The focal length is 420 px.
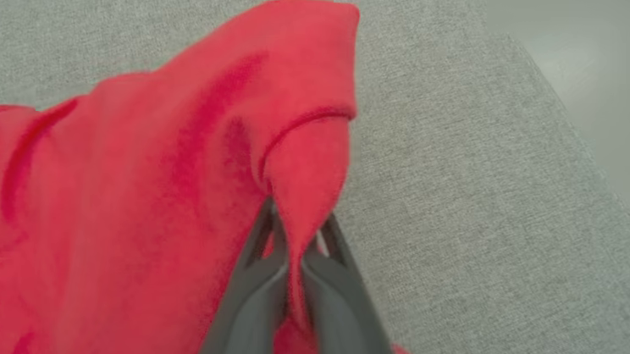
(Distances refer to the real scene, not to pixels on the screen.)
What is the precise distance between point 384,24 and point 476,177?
92 millimetres

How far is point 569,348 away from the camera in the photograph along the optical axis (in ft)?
0.582

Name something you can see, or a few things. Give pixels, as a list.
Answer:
- garment (119, 205)

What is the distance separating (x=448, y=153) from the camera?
20.0cm

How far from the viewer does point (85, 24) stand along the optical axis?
7.66 inches

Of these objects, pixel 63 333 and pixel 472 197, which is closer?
pixel 63 333

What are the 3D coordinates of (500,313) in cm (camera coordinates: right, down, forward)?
(7.5, 5.6, 17.8)

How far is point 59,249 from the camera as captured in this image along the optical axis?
0.140 m

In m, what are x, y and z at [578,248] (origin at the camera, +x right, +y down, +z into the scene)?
(0.114, 0.031, 0.191)

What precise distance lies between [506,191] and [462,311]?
58 mm

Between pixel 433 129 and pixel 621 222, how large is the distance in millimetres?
91

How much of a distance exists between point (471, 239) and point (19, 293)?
17.8 centimetres

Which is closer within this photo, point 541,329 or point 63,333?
point 63,333

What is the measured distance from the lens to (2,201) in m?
0.143

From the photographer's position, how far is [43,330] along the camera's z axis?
137 mm

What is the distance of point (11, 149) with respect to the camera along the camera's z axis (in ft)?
0.478

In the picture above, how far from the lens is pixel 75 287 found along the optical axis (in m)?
0.131

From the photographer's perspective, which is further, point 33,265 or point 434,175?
point 434,175
